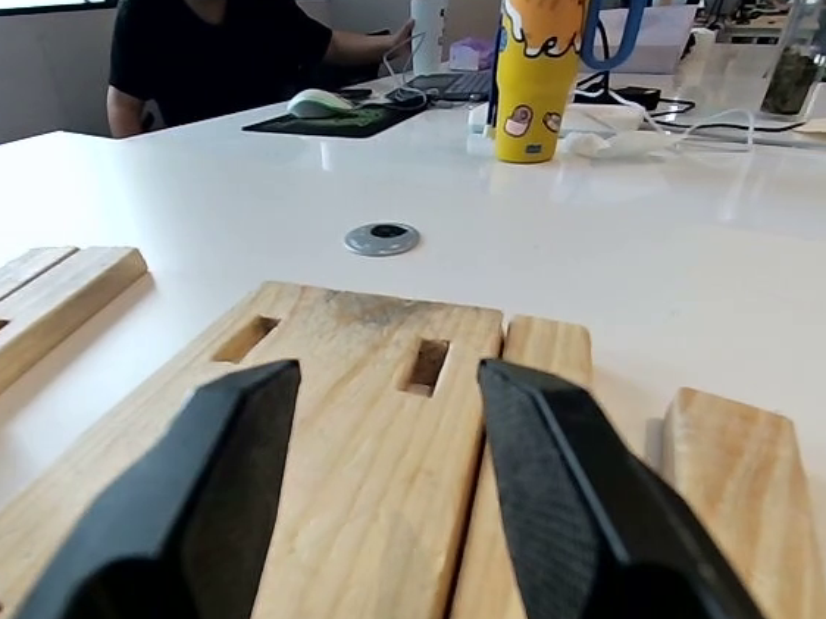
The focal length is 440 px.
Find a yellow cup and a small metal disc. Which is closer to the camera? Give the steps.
Yellow cup: pixel (543, 16), depth ≈ 42.0 cm
Small metal disc: pixel (374, 240), depth ≈ 32.6 cm
Depths: 32.6 < 42.0
Closer to the camera: small metal disc
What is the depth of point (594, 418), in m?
0.07
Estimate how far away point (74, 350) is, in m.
0.23
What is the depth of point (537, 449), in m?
0.07
